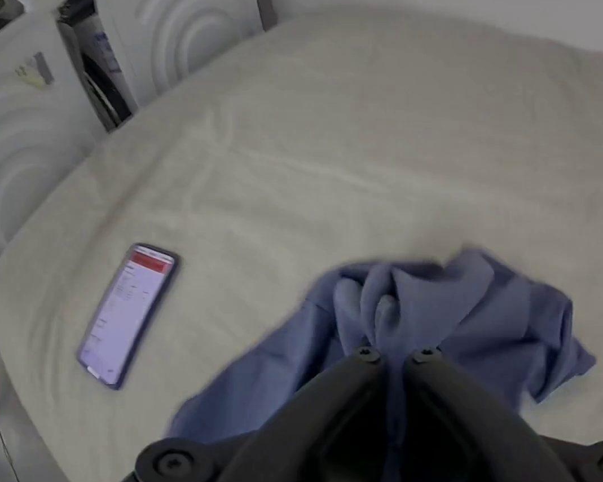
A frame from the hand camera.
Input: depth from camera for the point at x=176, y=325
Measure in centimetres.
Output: 31.3 centimetres
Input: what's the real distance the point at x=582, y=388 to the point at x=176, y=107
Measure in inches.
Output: 28.8 inches
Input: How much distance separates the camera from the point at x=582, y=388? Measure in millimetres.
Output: 171 millimetres
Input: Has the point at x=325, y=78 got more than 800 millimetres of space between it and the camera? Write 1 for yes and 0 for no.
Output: 0
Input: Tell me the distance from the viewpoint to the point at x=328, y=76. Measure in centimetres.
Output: 52.5 centimetres
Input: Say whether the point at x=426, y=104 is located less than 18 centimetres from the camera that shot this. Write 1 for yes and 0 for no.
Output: 0
